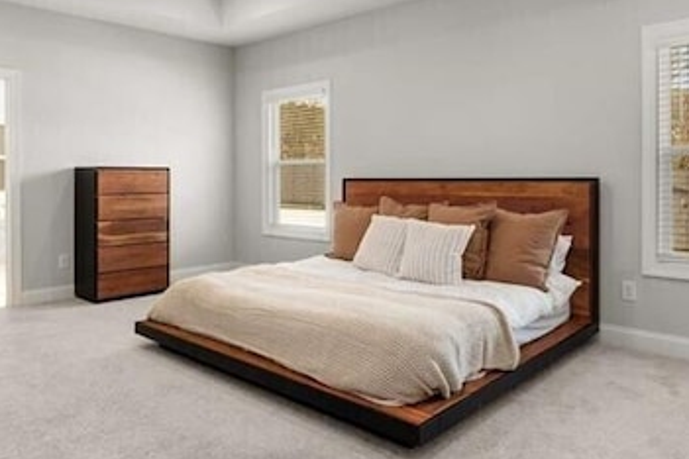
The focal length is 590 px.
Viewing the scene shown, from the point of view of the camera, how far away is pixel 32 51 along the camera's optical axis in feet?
15.8

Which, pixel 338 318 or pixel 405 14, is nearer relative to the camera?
pixel 338 318

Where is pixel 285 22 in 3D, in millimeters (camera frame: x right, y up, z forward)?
(-572, 1986, 5439)

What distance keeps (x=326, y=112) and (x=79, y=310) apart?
2.85m

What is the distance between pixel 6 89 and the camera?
471 centimetres

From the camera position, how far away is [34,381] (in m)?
3.19

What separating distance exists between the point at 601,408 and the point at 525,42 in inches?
102

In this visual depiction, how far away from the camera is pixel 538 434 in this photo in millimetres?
2740

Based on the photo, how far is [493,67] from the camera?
4.52 meters

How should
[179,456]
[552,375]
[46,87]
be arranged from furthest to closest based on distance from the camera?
[46,87] → [552,375] → [179,456]

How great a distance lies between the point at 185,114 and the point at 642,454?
5.00 metres

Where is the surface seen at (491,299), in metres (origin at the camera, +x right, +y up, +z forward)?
(0.79, -0.37, 3.37)

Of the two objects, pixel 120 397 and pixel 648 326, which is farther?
pixel 648 326

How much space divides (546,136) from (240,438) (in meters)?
2.99

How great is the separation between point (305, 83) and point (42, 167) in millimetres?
2594

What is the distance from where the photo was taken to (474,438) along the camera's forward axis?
268 centimetres

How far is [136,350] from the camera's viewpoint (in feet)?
12.4

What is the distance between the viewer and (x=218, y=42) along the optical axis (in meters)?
6.23

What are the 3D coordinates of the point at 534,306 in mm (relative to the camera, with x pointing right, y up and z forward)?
(1068, -425, 3524)

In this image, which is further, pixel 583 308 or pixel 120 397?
pixel 583 308

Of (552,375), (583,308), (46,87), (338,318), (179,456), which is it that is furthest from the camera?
(46,87)

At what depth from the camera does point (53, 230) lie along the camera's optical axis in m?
5.13

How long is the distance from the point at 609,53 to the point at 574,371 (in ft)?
6.76
